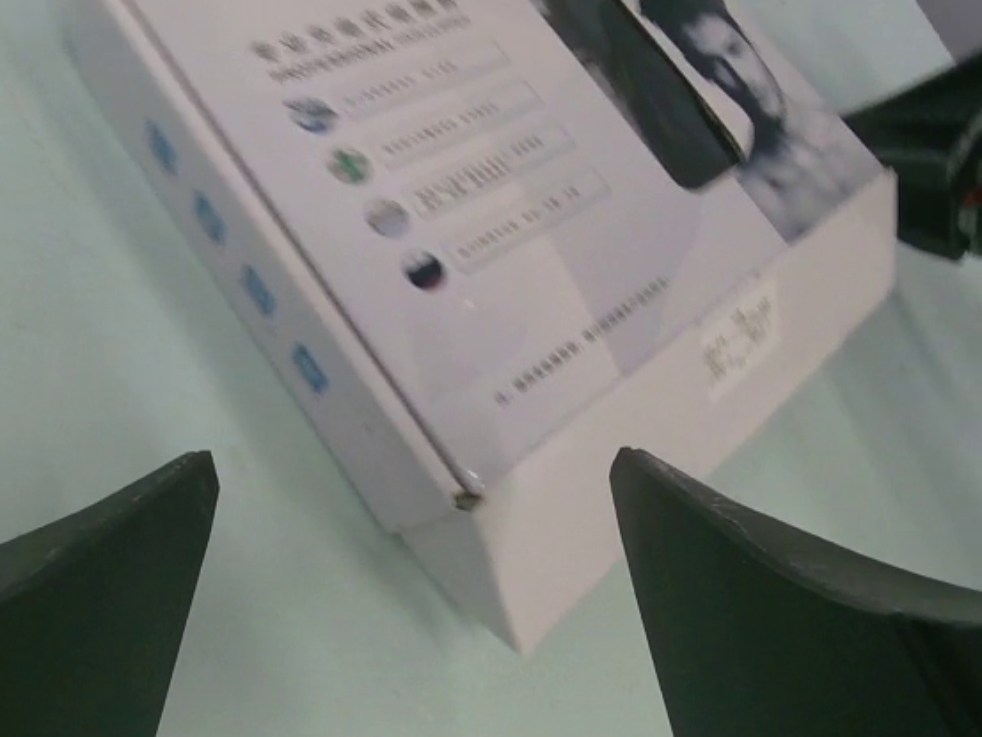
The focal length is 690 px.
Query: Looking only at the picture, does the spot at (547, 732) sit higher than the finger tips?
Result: no
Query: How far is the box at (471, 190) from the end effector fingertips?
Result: ~10.4 centimetres
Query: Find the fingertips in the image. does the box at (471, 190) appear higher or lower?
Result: higher
